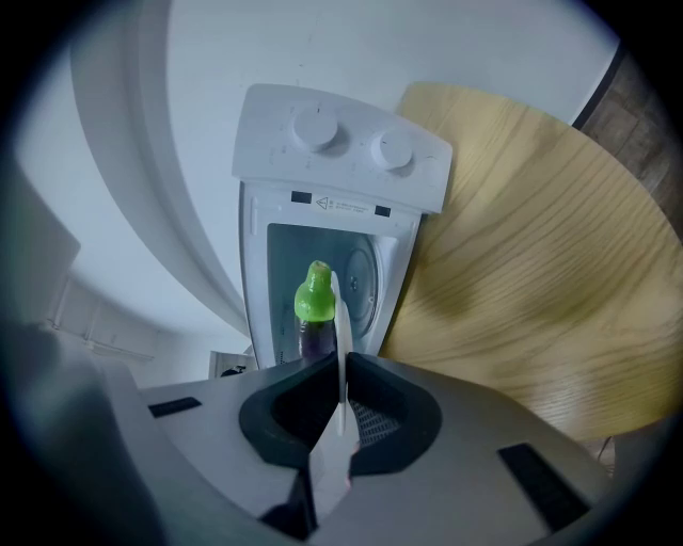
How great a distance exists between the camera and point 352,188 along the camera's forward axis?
16.1 centimetres

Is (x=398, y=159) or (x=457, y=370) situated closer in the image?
(x=398, y=159)

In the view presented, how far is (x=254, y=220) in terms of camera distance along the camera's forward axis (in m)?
0.17

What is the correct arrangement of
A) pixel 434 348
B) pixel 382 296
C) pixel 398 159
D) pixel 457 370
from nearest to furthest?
pixel 398 159 → pixel 457 370 → pixel 434 348 → pixel 382 296

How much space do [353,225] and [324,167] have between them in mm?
81

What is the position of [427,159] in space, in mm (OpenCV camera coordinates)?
(101, -134, 157)

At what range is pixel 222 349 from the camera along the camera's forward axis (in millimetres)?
1762

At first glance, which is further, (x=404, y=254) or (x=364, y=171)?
(x=404, y=254)

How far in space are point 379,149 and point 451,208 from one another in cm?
13.1

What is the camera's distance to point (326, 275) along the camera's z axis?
10.7 cm

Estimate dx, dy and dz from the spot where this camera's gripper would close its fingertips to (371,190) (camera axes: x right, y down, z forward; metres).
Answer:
(0.039, -0.143, 0.059)

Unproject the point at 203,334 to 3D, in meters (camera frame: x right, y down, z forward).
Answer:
(-1.734, 0.780, 1.552)

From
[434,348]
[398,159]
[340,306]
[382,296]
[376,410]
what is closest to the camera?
[376,410]

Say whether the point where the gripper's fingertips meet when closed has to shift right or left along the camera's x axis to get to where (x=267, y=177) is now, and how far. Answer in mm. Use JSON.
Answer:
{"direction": "left", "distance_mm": 65}

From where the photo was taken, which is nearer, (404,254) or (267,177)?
(267,177)

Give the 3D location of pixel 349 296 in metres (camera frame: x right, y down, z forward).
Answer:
(0.017, 0.070, 0.439)

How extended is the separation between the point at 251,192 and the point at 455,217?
256 mm

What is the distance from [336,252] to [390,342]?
288 millimetres

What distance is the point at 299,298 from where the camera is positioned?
0.364ft

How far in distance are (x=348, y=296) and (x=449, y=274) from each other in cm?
28.8

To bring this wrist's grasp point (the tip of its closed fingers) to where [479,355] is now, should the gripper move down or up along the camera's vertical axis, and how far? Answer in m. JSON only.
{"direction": "down", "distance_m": 0.049}

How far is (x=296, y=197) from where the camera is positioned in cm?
17.2

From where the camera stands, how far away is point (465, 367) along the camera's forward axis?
0.16 metres

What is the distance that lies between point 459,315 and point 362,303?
0.703 feet

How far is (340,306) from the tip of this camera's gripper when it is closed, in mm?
29

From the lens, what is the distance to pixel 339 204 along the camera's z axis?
7.34 inches

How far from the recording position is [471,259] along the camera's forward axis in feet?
0.55
